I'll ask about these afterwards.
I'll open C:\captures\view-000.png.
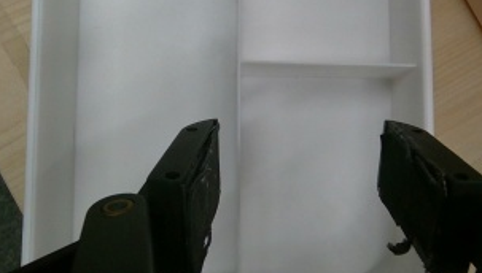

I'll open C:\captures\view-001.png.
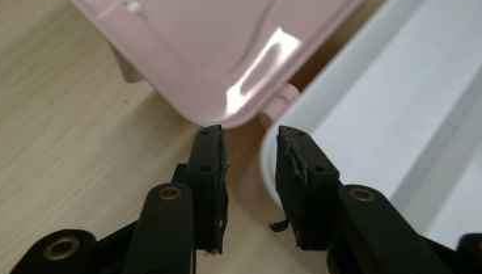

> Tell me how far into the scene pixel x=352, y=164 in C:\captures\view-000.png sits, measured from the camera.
Looks like 0.162 m.
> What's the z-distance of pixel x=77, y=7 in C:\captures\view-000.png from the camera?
About 0.165 m from the camera.
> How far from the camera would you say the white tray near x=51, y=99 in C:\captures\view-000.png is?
0.145 m or so.
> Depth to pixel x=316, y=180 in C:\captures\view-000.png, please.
The depth is 0.162 m.
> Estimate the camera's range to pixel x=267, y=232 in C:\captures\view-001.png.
It's 0.243 m away.
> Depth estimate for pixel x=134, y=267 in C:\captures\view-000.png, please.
Close to 0.056 m.
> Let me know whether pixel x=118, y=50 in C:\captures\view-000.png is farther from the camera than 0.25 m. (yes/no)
no
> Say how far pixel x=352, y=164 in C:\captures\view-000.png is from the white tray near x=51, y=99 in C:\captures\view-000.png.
Close to 0.133 m.
